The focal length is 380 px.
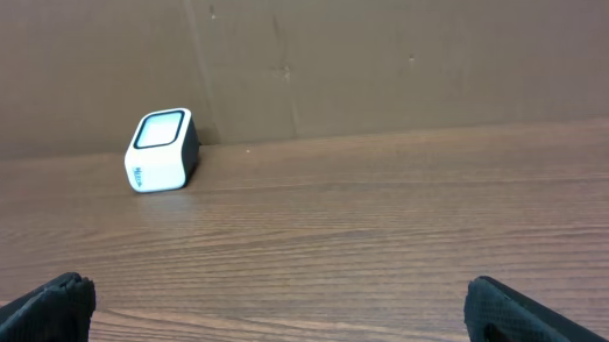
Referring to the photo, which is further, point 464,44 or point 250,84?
point 250,84

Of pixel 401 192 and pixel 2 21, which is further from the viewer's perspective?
pixel 2 21

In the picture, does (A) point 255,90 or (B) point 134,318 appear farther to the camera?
(A) point 255,90

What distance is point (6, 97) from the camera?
75.4 cm

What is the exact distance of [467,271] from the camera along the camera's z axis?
0.339 meters

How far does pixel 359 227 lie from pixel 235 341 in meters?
0.175

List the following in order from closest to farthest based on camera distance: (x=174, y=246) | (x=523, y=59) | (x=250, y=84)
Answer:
(x=174, y=246), (x=523, y=59), (x=250, y=84)

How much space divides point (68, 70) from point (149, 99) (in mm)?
174

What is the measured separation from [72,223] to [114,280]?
6.97 inches

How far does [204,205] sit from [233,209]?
0.048 meters

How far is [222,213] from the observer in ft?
1.582

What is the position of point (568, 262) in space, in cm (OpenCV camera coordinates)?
(22.4, 7.7, 33.2)

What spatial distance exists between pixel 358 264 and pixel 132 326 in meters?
0.214

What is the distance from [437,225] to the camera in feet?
1.317

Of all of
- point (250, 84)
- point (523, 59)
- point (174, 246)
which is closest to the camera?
point (174, 246)

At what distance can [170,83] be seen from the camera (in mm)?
662

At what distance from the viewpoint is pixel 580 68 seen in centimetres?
53.6

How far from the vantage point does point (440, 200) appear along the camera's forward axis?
438 millimetres

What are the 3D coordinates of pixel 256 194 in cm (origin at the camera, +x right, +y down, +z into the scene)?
(-6.5, 3.2, 51.2)

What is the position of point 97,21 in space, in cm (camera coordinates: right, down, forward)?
(-36.2, -26.2, 62.9)

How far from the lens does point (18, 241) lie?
49.7cm

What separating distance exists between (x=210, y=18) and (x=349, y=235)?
41.5cm

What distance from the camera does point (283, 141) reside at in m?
0.666
